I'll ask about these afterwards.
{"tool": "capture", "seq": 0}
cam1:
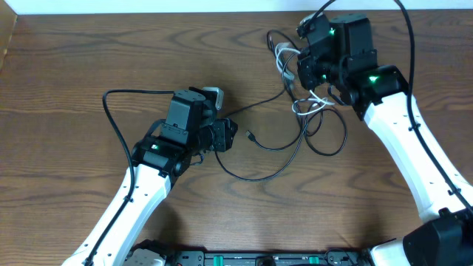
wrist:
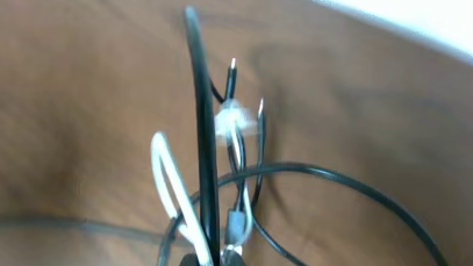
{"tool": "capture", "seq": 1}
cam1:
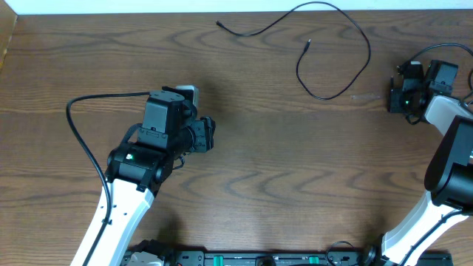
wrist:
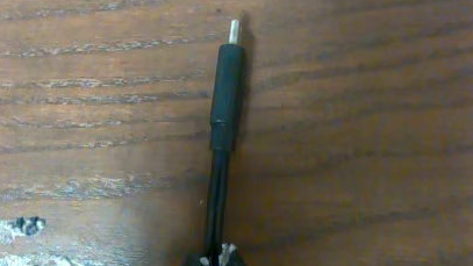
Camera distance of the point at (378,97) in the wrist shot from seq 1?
About 10.7 cm

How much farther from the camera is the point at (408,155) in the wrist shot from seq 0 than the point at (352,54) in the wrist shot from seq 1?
25.8 cm

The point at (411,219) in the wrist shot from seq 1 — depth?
About 10.2 cm

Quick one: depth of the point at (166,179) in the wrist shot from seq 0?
About 35.3 cm

